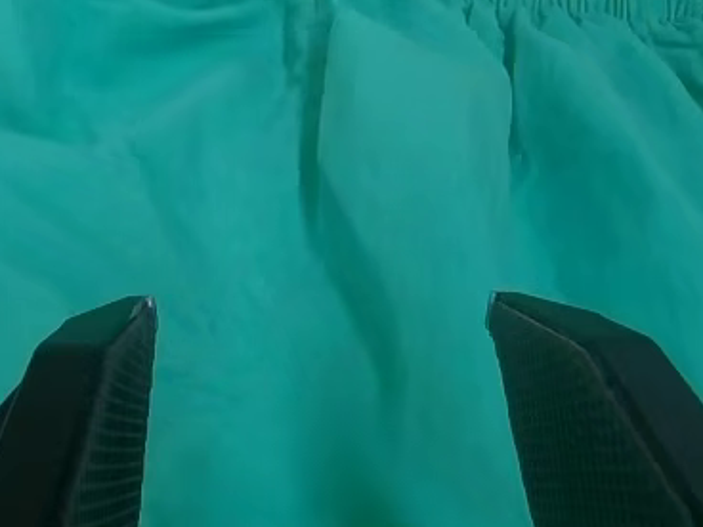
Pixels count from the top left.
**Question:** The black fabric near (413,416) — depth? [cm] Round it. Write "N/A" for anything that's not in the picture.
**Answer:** N/A

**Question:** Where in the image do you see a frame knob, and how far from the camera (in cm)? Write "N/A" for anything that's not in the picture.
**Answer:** N/A

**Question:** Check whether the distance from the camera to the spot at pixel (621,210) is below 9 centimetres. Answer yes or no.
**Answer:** no

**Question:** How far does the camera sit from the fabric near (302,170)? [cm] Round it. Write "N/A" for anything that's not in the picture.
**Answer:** 18 centimetres

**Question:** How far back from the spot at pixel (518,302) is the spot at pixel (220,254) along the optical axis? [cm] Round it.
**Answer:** 6 centimetres

